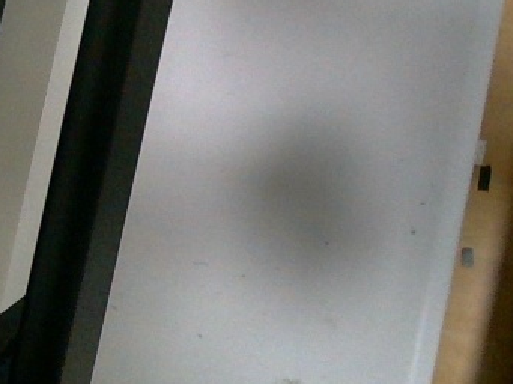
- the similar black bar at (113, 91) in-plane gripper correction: 2 centimetres left, then 4 centimetres up
